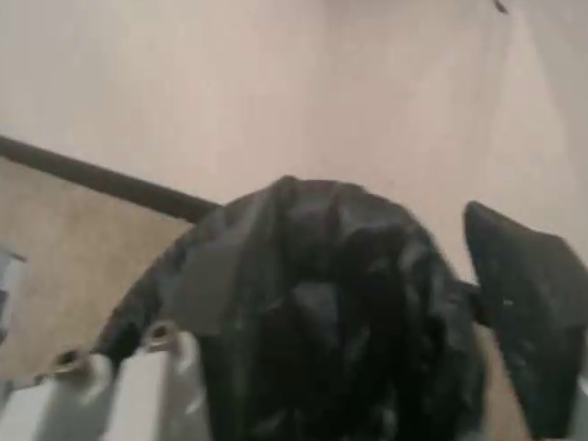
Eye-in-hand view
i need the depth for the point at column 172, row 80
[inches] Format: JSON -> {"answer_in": 28.8}
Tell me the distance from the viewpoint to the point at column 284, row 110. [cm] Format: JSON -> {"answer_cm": 64.5}
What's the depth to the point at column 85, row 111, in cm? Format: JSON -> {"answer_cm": 90.2}
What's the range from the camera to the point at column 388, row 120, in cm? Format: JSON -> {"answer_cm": 56.7}
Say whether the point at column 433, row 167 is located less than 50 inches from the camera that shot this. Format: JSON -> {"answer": true}
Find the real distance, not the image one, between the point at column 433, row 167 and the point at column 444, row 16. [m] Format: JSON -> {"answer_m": 0.157}
